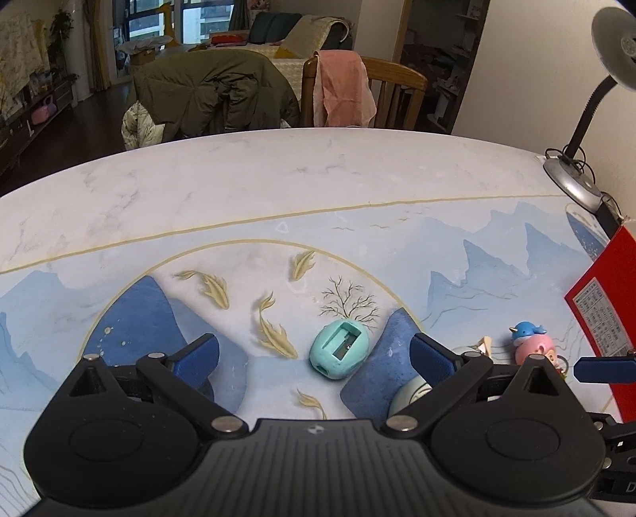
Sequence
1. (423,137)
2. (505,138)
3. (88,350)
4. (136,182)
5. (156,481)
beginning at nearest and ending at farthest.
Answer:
(156,481) → (88,350) → (136,182) → (423,137) → (505,138)

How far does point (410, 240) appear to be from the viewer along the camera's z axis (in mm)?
257

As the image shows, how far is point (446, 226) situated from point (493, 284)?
77 millimetres

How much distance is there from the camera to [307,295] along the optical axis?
0.208 meters

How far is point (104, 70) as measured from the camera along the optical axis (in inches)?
104.96

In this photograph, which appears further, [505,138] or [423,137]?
[505,138]

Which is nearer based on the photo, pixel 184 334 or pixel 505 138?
pixel 184 334

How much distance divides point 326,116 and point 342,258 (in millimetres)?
800

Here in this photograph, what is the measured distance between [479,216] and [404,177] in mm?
101

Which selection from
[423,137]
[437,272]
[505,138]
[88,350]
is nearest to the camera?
[88,350]

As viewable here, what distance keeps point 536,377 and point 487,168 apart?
1.393ft

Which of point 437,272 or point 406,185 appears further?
point 406,185

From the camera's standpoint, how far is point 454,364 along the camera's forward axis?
0.095m

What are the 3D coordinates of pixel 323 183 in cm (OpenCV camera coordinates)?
(0.9, -8.4, 30.0)

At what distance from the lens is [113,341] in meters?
0.163

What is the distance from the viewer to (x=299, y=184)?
296mm

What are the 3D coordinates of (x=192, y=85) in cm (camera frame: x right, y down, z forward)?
(-39.9, -58.9, 78.8)

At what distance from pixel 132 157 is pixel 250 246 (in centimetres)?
23.3

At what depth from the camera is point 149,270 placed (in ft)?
0.674

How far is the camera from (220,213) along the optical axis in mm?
255

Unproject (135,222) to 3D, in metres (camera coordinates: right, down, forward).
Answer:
(-0.165, -0.039, 0.237)

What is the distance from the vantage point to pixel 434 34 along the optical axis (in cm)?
285.4

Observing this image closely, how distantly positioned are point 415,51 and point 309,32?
7.720ft
